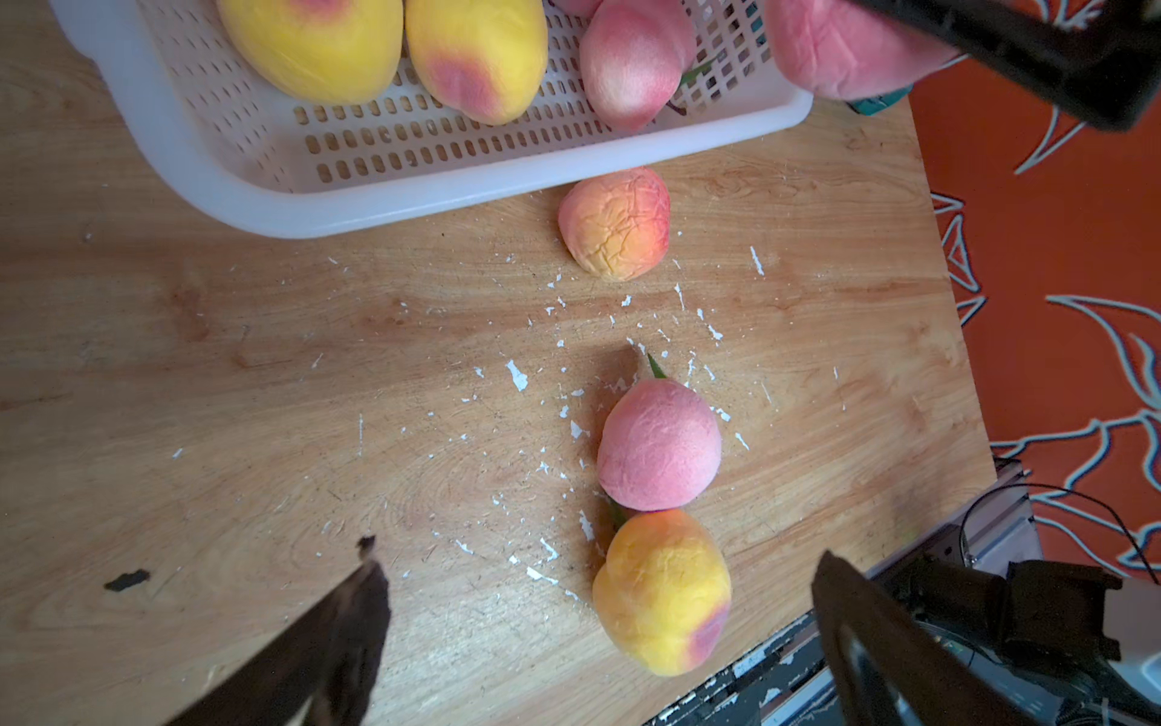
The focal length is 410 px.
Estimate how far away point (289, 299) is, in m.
0.214
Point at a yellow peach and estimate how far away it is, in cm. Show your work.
Pixel: (663, 578)
Edges: (606, 561), (725, 620)
Size in pixels = √((725 - 606)² + (620 - 561)²) = 133 px
True size ≈ 7.0 cm
Depth = focal length · true size / size in pixels = 410 · 7.0 / 133 = 21.6 cm
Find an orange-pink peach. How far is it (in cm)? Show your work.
Pixel: (638, 49)
Edges: (580, 65), (690, 65)
Size in pixels = 690 - 580 = 110 px
True size ≈ 7.2 cm
Depth = focal length · true size / size in pixels = 410 · 7.2 / 110 = 26.8 cm
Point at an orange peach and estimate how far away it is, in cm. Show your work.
Pixel: (614, 210)
Edges: (564, 240), (669, 214)
Size in pixels = √((669 - 564)² + (240 - 214)²) = 108 px
True size ≈ 6.7 cm
Depth = focal length · true size / size in pixels = 410 · 6.7 / 108 = 25.4 cm
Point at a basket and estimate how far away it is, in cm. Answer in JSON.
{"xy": [409, 162], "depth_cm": 25.0}
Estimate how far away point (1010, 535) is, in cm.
53.6
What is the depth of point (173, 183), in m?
0.118
